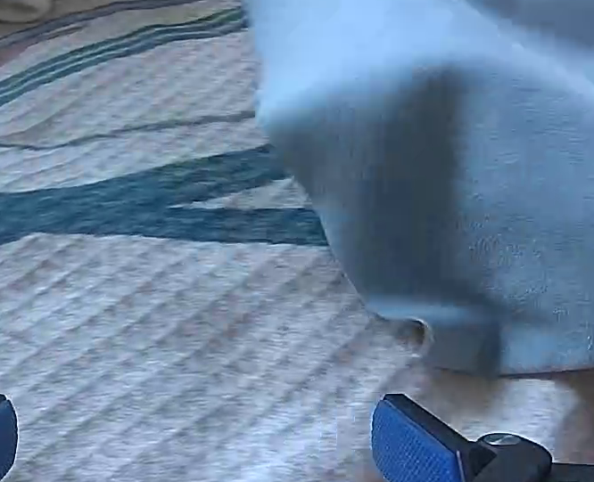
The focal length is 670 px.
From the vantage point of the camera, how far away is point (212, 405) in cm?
19.8

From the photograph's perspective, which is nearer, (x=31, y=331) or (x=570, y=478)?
(x=570, y=478)

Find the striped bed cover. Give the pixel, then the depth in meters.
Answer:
(69, 294), 0.216 meters

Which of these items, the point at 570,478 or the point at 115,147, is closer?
the point at 570,478

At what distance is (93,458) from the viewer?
18.3 centimetres

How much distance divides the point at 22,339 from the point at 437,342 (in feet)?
0.444

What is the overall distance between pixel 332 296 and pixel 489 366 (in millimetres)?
58

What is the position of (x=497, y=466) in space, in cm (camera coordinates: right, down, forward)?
(3.1, 3.3, 9.2)

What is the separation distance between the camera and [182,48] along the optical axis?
0.310 meters

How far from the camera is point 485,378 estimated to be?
21.1 cm

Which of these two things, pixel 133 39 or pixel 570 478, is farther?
pixel 133 39

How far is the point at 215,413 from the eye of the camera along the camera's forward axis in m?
0.196

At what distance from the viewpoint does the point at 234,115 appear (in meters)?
0.279

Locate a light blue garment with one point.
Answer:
(587,116)

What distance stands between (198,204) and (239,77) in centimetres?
7.8

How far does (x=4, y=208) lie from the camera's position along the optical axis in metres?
0.237

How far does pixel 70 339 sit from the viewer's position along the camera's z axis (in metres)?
0.206

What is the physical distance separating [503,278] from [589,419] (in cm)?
5.7

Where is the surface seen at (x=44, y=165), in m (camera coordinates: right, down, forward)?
(-0.102, -0.031, 0.256)
